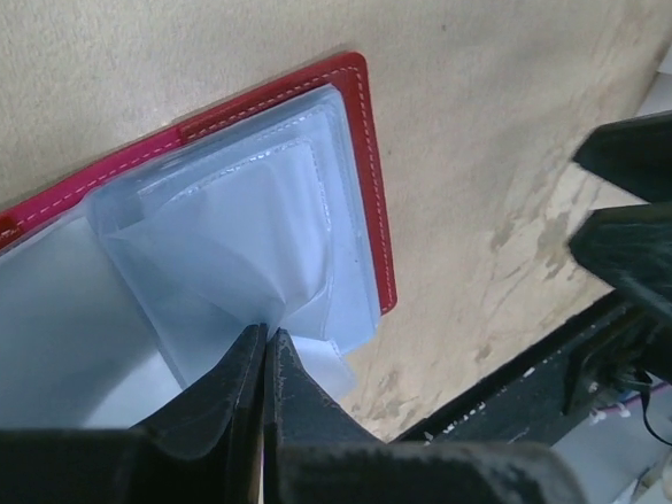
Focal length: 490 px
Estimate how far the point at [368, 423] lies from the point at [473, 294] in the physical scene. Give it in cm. 8.3 centimetres
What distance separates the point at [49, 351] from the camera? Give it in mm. 127 millimetres
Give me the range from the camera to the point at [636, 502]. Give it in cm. 80.7 centimetres
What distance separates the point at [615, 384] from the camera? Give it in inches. 16.5 inches
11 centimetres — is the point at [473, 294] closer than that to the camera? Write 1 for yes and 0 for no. 0
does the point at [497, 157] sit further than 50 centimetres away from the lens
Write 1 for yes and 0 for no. 0
